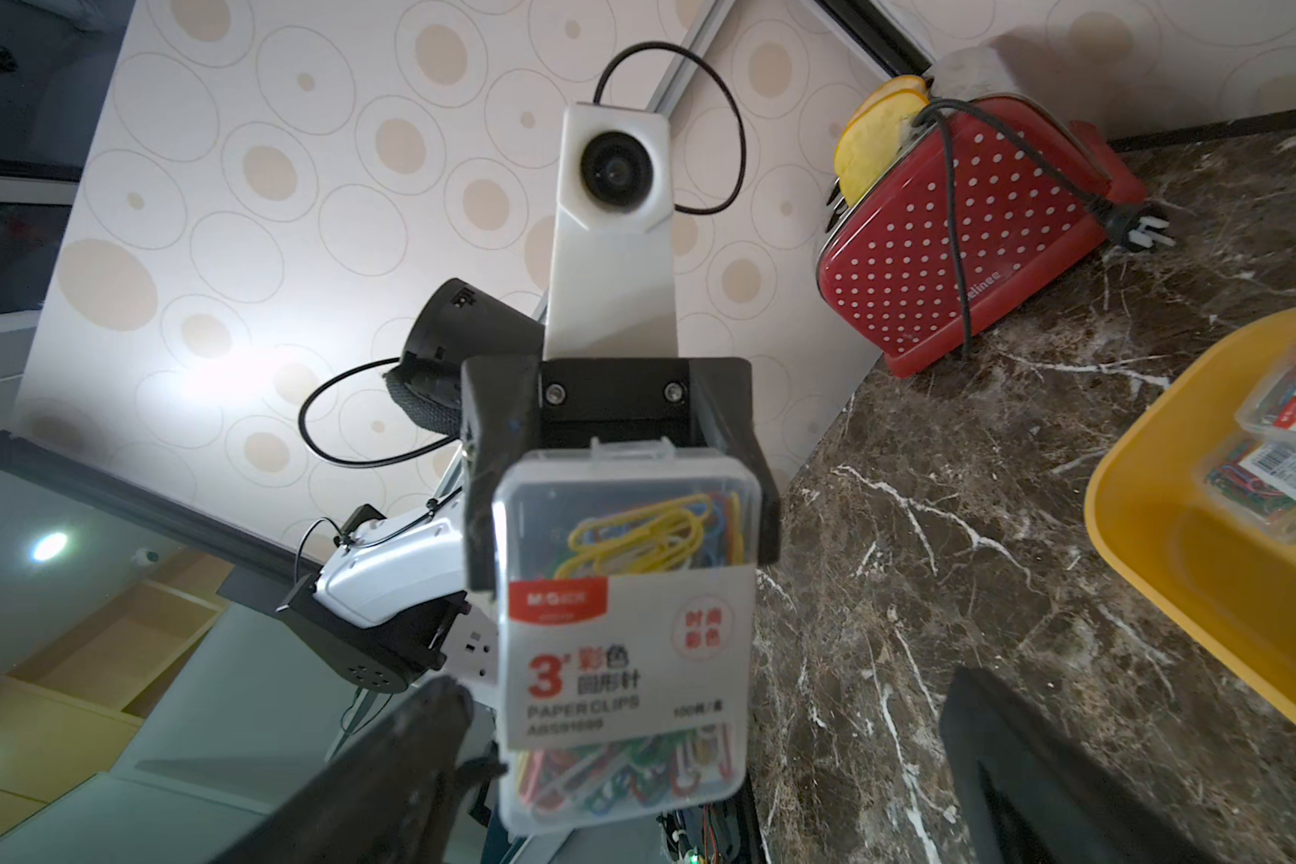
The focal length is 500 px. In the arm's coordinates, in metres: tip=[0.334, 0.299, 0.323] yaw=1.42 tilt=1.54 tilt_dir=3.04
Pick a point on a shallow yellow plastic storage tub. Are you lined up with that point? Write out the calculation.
Shallow yellow plastic storage tub: pixel (1267, 603)
Spot straight below the gripper: below the image
Error right in the image ≈ 0.080 m
Error up in the image ≈ 0.127 m
Image right, in the arm's axes = (cos(yaw), sin(yaw)) = (cos(1.42), sin(1.42)) = (0.150, 0.989)
Image up, in the arm's axes = (-sin(yaw), cos(yaw)) = (-0.989, 0.150)
Move = error right × image right + error up × image up = 0.080 × (0.150, 0.989) + 0.127 × (-0.989, 0.150) = (-0.114, 0.098) m
Goal = tip + move = (0.334, 0.299) + (-0.114, 0.098) = (0.220, 0.397) m
Length of the move = √((-0.114)² + 0.098²) = 0.150 m
Lined up (within 0.02 m)? 0.150 ≥ 0.02, so no
